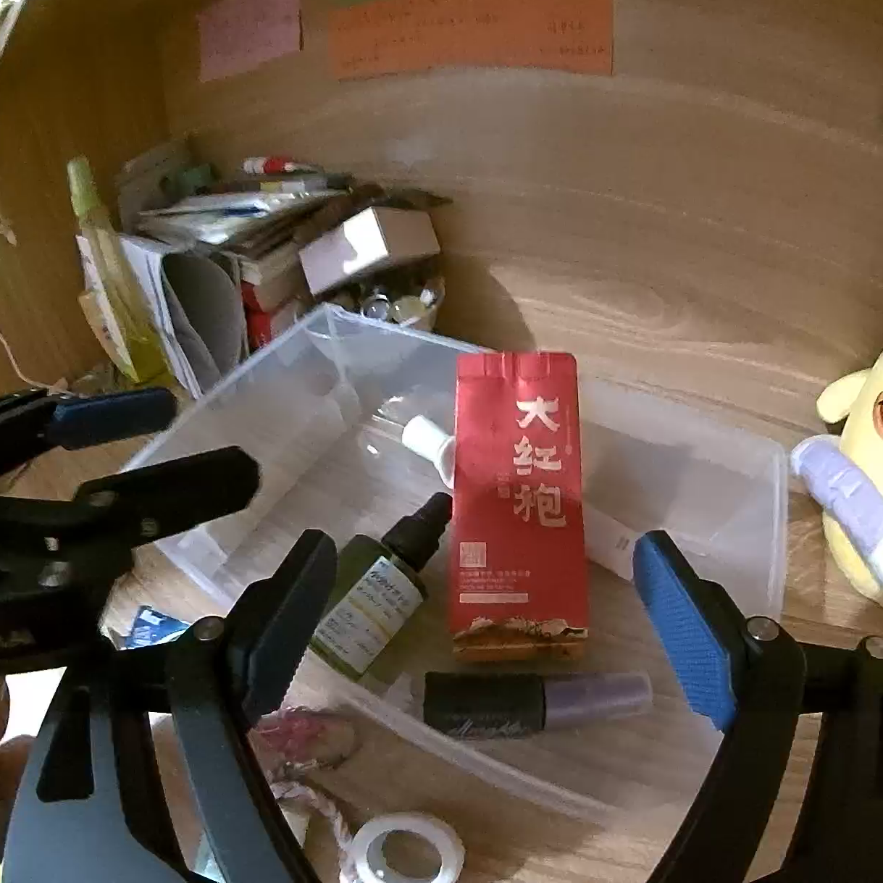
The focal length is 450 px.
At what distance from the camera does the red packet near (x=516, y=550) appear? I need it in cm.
around 17.3 centimeters
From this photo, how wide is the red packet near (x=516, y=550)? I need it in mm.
around 53 millimeters
